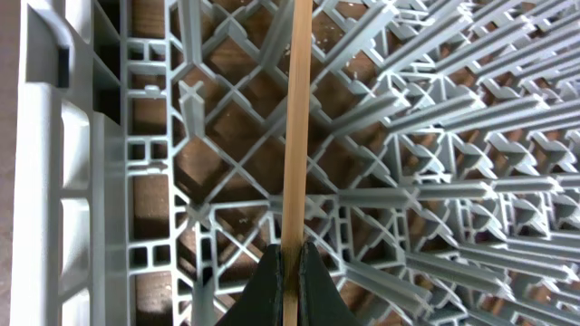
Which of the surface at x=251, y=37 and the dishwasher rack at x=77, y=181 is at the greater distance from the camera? the surface at x=251, y=37
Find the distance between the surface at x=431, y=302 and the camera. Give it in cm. roughly 23.6 centimetres
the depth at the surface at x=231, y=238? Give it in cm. roughly 19.4 centimetres
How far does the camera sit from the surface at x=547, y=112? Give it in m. roughly 0.228 metres
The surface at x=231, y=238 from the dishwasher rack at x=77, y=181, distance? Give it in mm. roughly 96 millimetres
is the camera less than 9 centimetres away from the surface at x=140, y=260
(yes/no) no
